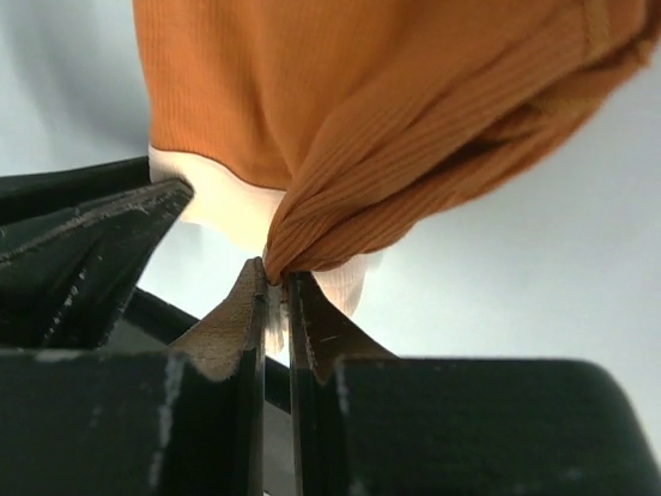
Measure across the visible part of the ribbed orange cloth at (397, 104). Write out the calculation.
Physical size ≈ 14.2 cm
Edge pixels: (152, 104), (600, 104)
Size in the image = 600 − 152 = 448 px
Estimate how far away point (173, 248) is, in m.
0.254
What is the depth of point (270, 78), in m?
0.149
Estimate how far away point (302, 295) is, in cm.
10.9
